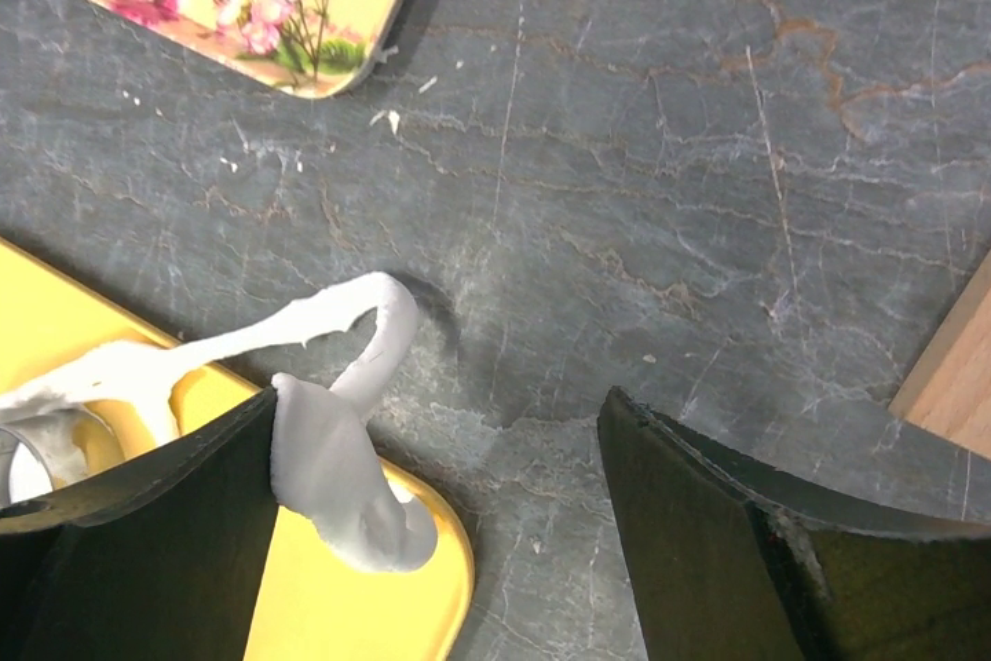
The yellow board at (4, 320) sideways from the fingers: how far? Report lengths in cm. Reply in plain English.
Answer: For the fingers to line up with the yellow board at (4, 320), the hand should shift 21.5cm to the left.
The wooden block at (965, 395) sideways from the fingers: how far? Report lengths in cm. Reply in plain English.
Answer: For the fingers to line up with the wooden block at (965, 395), the hand should shift 13.4cm to the right.
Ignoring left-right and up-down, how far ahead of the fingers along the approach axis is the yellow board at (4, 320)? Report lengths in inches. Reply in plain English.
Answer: Looking down the gripper's axis, the fingertips are behind the yellow board at (4, 320) by 4.1in.
